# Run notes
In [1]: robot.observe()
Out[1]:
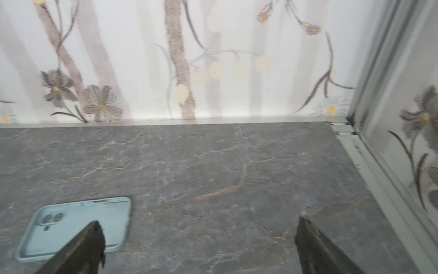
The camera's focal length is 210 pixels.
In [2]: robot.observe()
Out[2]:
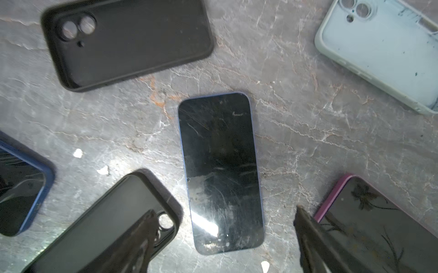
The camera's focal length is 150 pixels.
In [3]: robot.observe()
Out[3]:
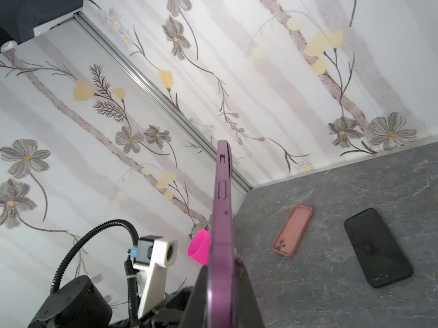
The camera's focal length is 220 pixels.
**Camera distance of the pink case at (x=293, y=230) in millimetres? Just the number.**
638

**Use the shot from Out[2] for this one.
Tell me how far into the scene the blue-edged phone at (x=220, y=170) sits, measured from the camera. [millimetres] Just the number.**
153

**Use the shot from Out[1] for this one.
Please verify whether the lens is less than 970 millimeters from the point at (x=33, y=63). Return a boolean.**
True

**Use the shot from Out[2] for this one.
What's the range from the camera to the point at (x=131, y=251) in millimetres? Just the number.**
72

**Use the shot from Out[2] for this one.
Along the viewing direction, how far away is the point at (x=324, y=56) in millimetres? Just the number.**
162

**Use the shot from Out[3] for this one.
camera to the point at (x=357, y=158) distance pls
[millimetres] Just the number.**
661

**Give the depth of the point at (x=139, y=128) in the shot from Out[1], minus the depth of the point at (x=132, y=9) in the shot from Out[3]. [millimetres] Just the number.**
-211

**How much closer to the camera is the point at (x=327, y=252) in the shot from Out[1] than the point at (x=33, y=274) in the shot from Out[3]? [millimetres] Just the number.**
537

